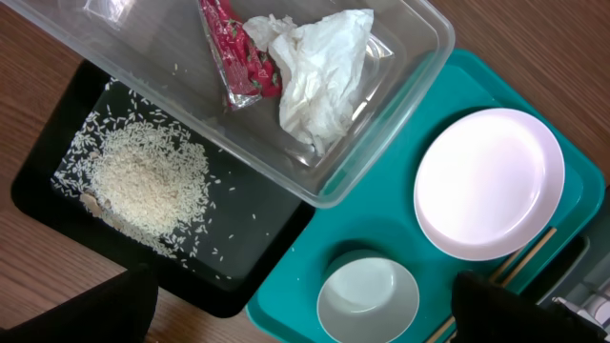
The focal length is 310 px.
What is the projected distance from the fingertips to the plate located at (490,177) along the approach direction? Use mm. No need to be exact. Number only.
271
In the wrist-mounted camera's picture, how far above or below the tool's aim does the bowl located at (369,292) appear? Use mm. No need to be exact. Number only. Positive means up.
-247
Tell me whether the bowl located at (369,292) sits left of the fingers. Write 1 for yes and 0 for no.
0
Ignoring left-right and up-down, how far ahead of the fingers along the gripper's pointing direction is the bowl located at (369,292)? Use mm. No need to be exact. Number only.
225
